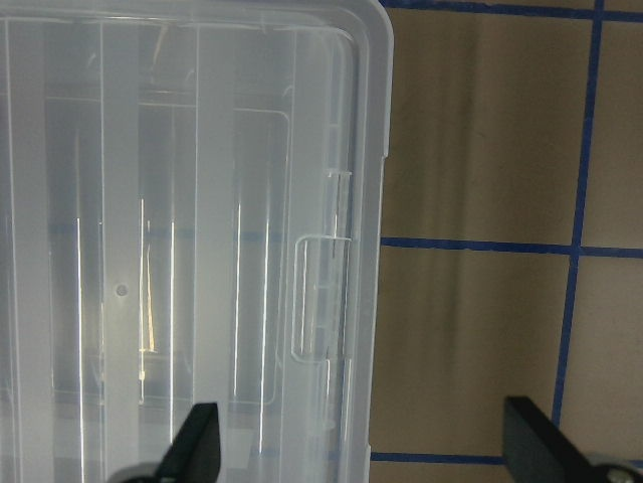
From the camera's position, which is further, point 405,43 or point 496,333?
point 496,333

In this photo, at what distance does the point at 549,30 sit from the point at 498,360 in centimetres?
34.5

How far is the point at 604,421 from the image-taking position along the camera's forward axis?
1.691ft

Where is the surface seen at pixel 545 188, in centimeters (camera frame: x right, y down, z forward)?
(23.0, -5.5, 48.6)

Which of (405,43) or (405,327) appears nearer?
(405,43)

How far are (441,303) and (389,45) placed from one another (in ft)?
0.964

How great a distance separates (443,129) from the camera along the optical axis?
477mm

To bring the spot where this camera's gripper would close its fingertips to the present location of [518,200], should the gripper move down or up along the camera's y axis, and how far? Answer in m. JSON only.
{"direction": "up", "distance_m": 0.100}

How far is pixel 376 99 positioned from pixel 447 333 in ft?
0.981

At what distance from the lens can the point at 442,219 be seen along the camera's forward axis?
48.7 centimetres

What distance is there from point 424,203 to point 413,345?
152 mm

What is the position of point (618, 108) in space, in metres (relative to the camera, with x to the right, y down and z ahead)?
(0.303, -0.137, 0.478)

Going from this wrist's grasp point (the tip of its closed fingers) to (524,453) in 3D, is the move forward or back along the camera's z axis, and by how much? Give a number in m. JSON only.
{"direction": "back", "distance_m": 0.031}

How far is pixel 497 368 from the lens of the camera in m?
0.506

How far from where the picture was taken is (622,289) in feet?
1.639

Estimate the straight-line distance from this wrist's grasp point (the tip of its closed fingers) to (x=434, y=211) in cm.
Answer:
35.3

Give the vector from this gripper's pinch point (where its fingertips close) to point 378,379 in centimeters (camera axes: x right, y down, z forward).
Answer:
(4.7, 9.1, 34.4)

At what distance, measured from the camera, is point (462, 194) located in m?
0.485

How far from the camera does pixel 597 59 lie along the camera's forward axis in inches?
18.60

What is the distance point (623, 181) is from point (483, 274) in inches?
6.85

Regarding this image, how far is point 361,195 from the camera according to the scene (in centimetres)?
29.8

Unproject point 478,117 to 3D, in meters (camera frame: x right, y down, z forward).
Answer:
(0.158, -0.127, 0.476)

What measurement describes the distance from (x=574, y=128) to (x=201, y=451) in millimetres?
490

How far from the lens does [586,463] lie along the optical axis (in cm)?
11.1
